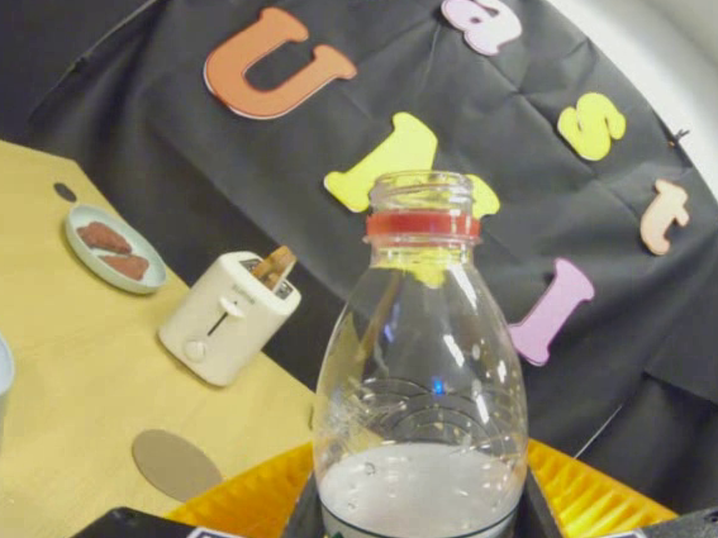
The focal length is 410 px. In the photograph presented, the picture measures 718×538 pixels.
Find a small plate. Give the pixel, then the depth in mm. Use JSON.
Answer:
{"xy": [114, 248], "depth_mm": 603}

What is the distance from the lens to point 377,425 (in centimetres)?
9.6

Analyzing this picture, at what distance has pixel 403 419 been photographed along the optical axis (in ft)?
0.31

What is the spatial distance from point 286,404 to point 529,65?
44.35 inches

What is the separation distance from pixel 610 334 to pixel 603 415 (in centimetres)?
29.0

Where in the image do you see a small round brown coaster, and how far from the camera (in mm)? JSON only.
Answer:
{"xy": [175, 463], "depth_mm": 321}

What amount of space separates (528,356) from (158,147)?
103.8cm

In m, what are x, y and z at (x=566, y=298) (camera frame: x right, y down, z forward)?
(0.529, 0.085, 0.968)

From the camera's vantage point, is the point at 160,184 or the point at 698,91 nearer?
the point at 160,184

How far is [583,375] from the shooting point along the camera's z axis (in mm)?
983

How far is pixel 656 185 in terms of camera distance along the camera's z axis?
1.04m

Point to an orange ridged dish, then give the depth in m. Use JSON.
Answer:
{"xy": [256, 499], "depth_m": 0.097}

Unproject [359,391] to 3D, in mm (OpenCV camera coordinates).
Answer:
(-1, 35, 100)

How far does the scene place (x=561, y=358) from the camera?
97.1 cm

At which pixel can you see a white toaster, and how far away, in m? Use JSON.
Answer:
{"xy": [228, 317], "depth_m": 0.497}

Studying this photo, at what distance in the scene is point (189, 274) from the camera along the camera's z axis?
82.4 centimetres

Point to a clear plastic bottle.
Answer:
[419,404]

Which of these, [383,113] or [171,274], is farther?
[383,113]

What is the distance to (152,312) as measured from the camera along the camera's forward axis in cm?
56.2

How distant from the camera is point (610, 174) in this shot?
1.01 metres

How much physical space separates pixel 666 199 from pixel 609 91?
439mm

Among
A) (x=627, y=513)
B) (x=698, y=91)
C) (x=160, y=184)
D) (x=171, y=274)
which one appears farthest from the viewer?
(x=698, y=91)
